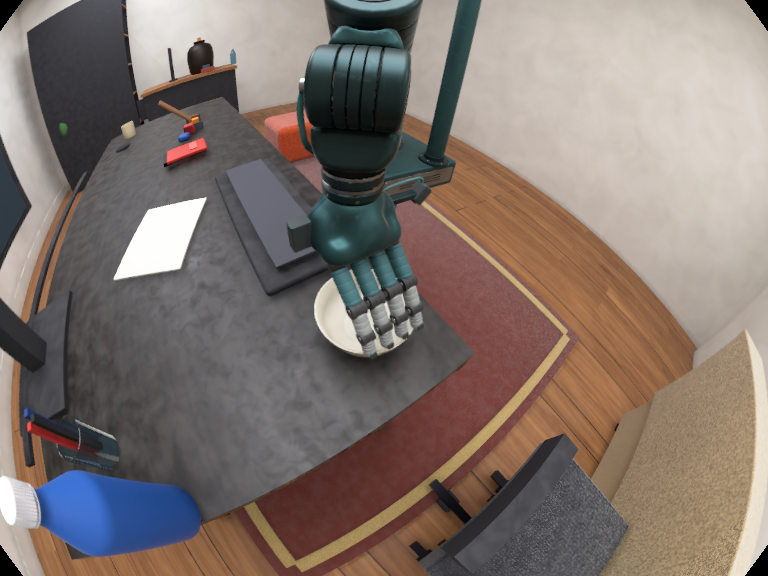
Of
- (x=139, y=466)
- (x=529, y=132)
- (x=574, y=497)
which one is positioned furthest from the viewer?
(x=529, y=132)

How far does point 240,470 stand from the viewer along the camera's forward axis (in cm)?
27.9

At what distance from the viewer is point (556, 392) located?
3.803 ft

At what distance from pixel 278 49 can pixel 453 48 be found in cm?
398.5

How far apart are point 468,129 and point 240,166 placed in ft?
10.035

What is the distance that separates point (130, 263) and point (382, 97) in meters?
0.650

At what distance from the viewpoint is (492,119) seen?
8.375 feet

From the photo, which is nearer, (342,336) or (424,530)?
(342,336)

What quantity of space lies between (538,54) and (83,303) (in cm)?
343.5

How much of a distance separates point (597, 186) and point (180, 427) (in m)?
3.083

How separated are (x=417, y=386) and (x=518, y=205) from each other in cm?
232.7

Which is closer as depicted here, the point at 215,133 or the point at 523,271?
the point at 215,133

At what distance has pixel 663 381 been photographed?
1.212 meters

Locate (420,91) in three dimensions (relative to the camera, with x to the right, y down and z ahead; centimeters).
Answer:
(49.6, -266.9, 310.7)

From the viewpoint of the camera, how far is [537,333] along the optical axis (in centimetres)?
135.7

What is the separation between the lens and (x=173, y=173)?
701mm

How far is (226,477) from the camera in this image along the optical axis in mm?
268

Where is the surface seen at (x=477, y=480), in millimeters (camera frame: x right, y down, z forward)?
(377, 776, 891)

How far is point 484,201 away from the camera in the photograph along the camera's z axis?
2.148m

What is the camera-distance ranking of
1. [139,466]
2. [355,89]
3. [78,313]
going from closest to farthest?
[355,89], [139,466], [78,313]

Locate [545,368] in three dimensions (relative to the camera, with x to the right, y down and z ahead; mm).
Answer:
(825, 411, 1217)

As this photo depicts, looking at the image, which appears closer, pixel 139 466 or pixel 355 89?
pixel 355 89

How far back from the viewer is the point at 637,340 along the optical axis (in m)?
1.421
